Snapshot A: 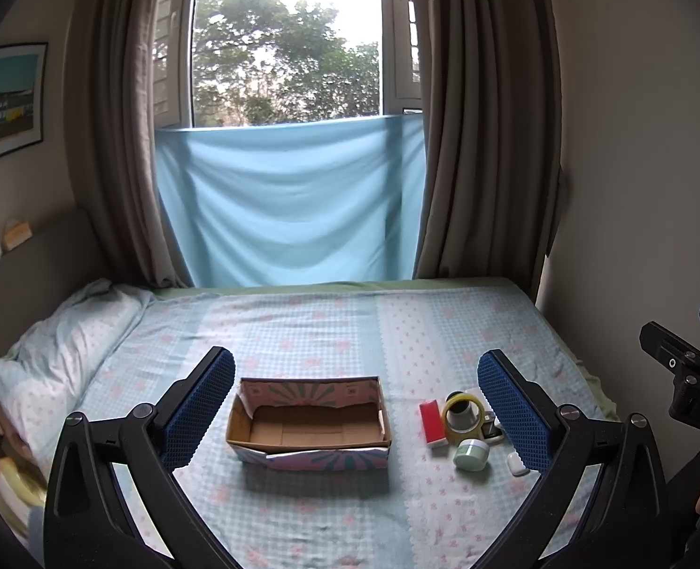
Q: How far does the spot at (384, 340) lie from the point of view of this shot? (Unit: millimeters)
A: 846 millimetres
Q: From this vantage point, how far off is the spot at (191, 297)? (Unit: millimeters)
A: 1039 millimetres
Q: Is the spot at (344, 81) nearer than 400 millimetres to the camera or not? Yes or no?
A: no
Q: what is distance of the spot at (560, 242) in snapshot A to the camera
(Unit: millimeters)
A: 926 millimetres
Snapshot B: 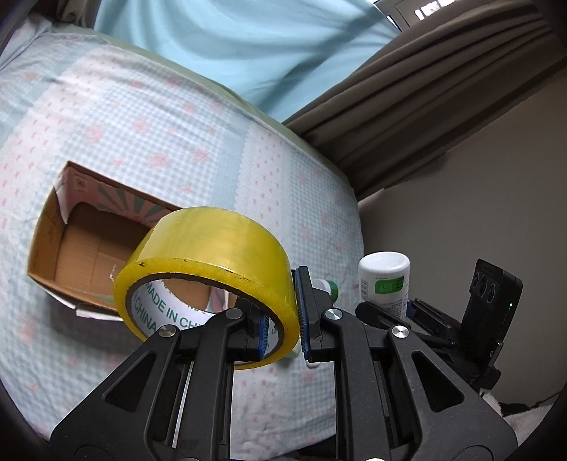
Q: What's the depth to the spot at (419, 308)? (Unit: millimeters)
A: 200 millimetres
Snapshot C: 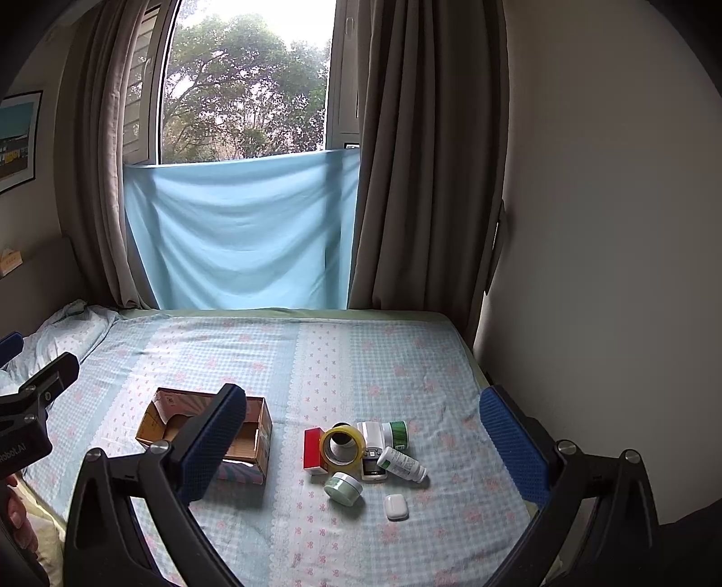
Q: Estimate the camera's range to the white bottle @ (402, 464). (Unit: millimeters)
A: 516 millimetres
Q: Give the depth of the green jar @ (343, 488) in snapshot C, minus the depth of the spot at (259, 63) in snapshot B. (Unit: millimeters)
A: -306 millimetres
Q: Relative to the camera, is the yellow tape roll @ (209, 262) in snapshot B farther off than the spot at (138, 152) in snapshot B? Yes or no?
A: no
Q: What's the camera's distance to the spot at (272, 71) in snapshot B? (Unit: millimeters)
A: 804 millimetres
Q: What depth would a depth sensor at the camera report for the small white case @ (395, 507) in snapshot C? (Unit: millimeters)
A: 454 millimetres
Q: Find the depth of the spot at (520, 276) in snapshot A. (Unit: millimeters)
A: 1109 millimetres
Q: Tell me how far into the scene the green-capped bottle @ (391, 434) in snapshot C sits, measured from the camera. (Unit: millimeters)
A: 573 millimetres
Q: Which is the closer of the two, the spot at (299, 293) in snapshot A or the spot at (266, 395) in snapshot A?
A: the spot at (266, 395) in snapshot A
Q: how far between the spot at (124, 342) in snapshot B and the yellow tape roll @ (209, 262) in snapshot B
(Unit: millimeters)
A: 336 millimetres
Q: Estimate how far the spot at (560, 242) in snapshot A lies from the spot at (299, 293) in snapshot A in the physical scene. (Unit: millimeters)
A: 1054 millimetres
